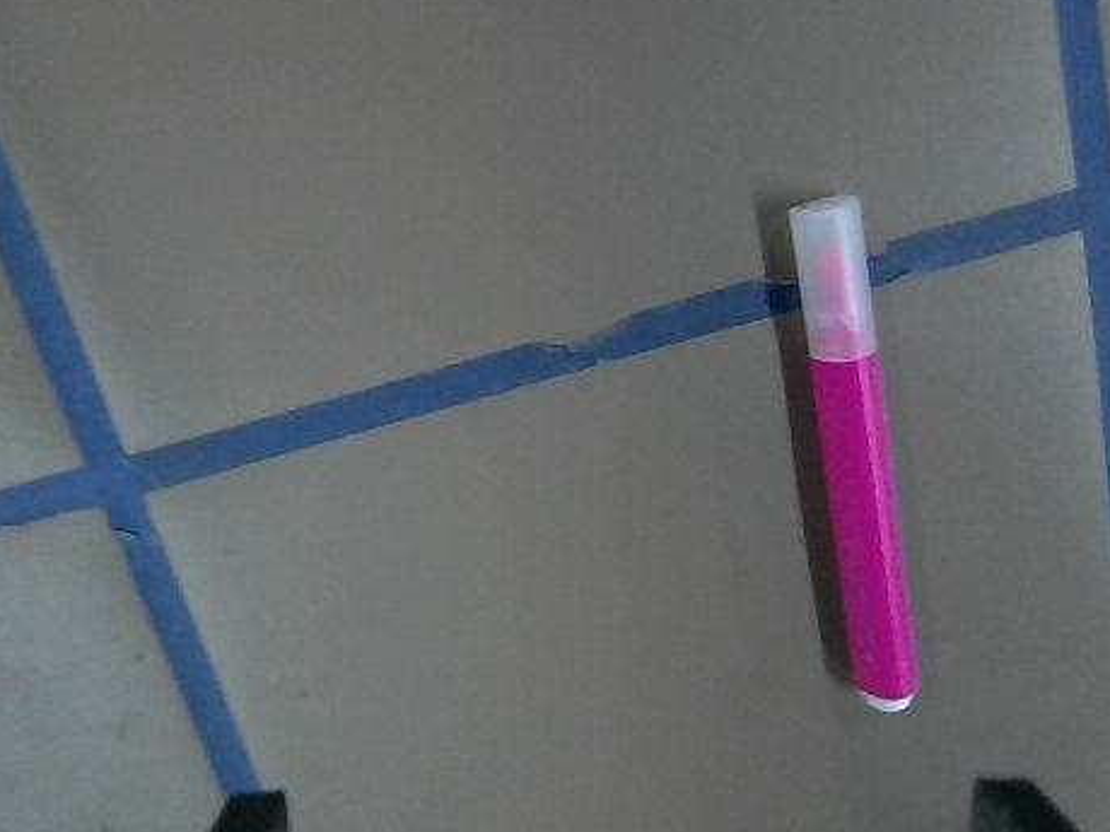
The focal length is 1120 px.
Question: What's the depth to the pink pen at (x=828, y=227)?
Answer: about 248 mm

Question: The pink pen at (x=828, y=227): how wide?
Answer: about 15 mm

